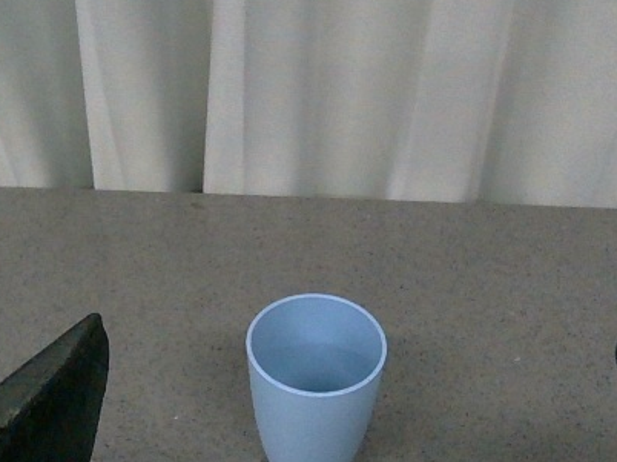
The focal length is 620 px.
Prompt: Need depth of the cup from the camera.
(A) 0.22 metres
(B) 0.39 metres
(C) 0.13 metres
Response: (B)

Prompt: you need to point at the cup - up or down in your camera picture?
(A) down
(B) up
Response: (A)

